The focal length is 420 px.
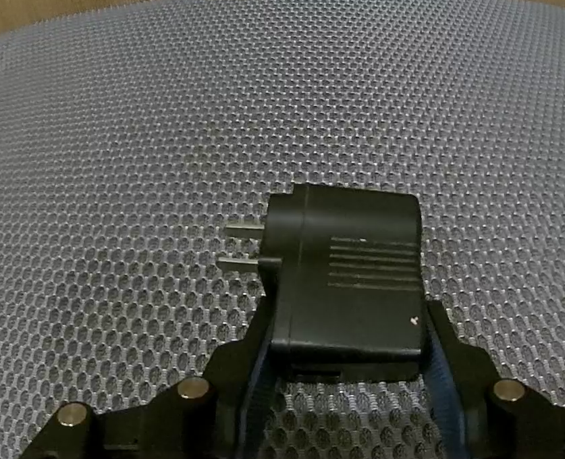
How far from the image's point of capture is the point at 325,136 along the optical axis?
0.172 m

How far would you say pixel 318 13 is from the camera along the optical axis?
228mm

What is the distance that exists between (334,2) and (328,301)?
0.209 m

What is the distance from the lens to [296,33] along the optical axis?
0.218m

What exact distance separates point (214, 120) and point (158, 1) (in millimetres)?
149

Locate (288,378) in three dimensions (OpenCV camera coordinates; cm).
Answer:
(0.1, 4.5, 11.9)

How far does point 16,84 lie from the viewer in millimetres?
219

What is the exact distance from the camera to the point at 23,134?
0.191 metres

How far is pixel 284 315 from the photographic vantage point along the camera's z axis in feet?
0.356

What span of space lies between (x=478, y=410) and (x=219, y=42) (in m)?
0.218

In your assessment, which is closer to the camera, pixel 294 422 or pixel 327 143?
pixel 294 422

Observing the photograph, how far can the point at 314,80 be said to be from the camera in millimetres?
193

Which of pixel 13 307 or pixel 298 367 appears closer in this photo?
pixel 298 367

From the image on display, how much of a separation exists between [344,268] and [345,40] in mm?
152

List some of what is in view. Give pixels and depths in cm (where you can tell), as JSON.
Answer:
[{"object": "grey mesh mat", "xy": [558, 152]}, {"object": "black plug adapter", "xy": [348, 266], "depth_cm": 11.4}]

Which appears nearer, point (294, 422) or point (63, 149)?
point (294, 422)

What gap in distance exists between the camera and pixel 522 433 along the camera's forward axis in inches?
2.47

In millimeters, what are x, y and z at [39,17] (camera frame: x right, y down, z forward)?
(-210, -163, 263)
